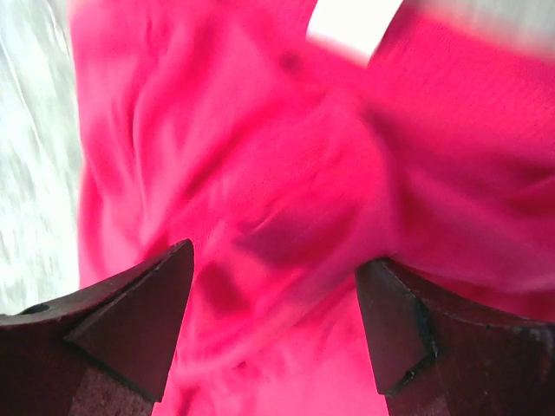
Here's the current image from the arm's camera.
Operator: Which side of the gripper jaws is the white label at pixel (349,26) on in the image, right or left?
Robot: right
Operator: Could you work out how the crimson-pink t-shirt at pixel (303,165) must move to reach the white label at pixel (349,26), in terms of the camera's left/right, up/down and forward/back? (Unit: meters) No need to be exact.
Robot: 0.01 right, 0.04 up, 0.02 back
